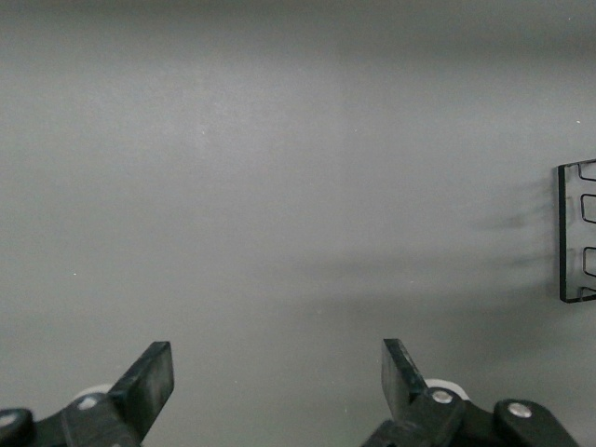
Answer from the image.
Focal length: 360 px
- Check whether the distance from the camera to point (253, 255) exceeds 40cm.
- yes
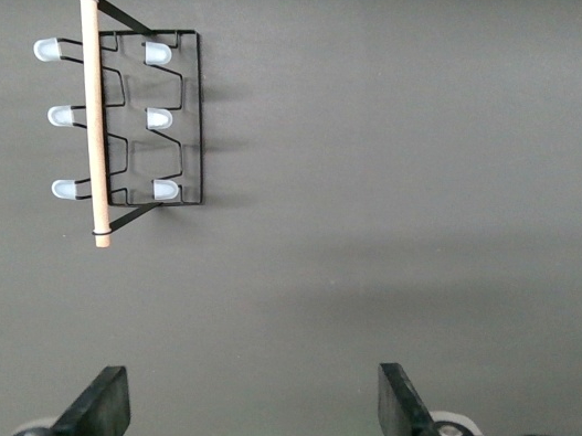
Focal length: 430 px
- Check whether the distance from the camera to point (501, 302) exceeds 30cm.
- yes
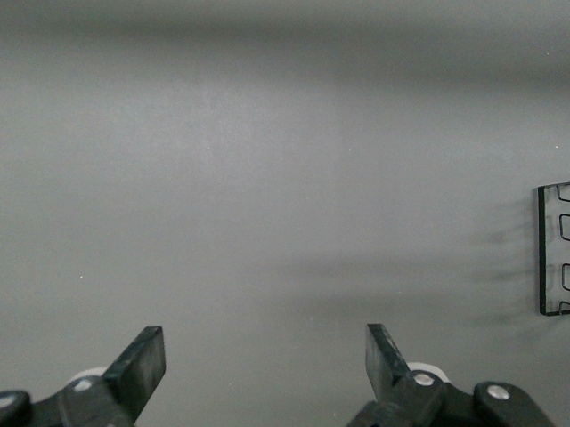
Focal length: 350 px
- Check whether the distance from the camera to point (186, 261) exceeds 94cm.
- no
